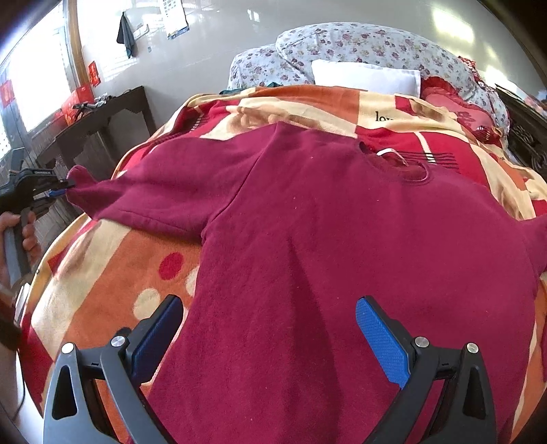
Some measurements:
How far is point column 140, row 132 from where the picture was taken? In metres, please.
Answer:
Its depth is about 1.468 m.
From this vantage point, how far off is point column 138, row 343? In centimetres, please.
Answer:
Estimated at 6.3 cm.
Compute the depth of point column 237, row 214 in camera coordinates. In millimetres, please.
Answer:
It's about 196 mm away.
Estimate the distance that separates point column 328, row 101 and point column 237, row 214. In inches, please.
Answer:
Around 14.4 in, point to point.
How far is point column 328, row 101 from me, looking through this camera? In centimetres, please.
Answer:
That's 37.8 cm.
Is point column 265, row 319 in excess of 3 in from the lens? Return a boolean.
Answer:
true
